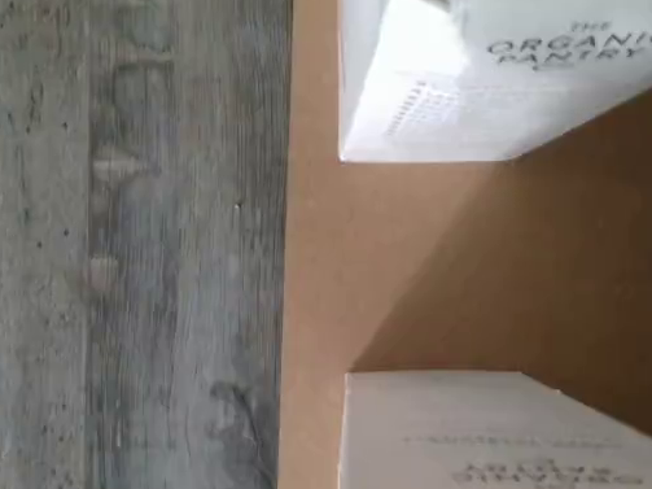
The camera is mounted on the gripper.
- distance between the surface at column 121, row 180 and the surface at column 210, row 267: 5.7 cm
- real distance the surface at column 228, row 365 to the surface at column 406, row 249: 11.4 cm
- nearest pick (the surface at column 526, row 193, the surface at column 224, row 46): the surface at column 526, row 193
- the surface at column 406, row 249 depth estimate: 29.4 cm
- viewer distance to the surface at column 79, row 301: 35.8 cm
